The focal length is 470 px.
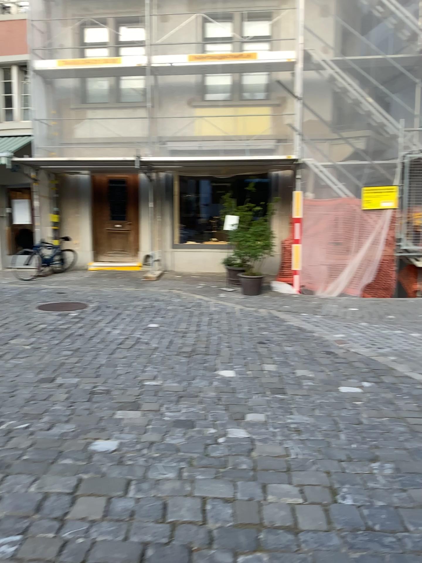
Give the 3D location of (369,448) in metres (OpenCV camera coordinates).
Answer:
(0.92, 1.00, 2.69)

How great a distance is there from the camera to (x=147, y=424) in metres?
2.97

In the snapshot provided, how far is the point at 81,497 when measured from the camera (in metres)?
2.15

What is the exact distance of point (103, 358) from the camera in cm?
437

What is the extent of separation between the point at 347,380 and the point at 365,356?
89cm

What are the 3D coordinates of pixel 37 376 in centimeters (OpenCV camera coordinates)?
(-143, 83, 386)

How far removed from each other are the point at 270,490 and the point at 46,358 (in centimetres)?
278

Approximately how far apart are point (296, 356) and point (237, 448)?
2.15 meters

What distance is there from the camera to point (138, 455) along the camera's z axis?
2.56 metres

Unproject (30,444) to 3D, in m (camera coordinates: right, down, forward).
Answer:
(-1.03, 0.97, 2.68)

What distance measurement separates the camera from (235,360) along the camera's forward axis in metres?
4.48

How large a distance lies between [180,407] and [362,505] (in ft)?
4.81

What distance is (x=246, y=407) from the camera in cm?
332

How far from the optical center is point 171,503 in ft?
6.91

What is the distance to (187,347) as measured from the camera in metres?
4.87

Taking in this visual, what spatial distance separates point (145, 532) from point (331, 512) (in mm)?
835

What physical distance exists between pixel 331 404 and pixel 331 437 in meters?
0.56

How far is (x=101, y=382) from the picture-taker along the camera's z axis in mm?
3721
